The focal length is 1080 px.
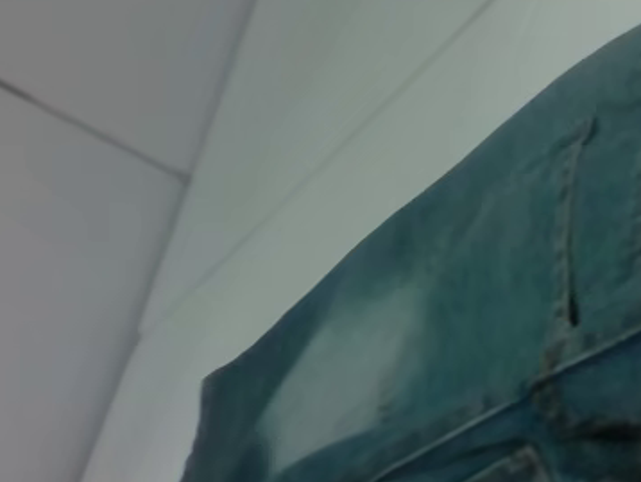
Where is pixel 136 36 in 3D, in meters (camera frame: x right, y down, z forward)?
(-0.184, -0.206, 1.127)

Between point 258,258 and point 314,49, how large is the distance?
217 mm

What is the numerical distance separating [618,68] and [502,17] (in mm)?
187

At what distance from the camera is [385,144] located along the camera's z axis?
620 millimetres

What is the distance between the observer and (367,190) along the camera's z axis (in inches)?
24.09

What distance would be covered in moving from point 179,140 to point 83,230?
14.6 cm

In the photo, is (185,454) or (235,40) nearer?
(185,454)

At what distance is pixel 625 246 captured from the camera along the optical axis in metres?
0.319

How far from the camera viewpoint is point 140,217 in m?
1.060

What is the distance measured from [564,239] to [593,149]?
0.110ft

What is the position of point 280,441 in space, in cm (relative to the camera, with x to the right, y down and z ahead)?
(-2.0, 9.8, 53.2)

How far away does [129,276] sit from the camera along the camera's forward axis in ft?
3.390

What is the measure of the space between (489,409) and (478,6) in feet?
1.084

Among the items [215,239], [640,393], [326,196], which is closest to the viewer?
[640,393]

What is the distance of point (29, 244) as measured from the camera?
3.272ft

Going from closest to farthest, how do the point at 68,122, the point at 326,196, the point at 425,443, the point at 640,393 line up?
1. the point at 640,393
2. the point at 425,443
3. the point at 326,196
4. the point at 68,122

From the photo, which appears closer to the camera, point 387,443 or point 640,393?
point 640,393

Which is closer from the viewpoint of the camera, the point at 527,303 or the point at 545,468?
the point at 545,468

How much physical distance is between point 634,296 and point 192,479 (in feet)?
1.321

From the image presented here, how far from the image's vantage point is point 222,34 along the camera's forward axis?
1.181 meters

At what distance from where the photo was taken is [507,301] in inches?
14.88

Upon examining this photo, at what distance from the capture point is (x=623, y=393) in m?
0.268

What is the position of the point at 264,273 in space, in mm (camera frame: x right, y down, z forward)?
(-37, 21, 725)
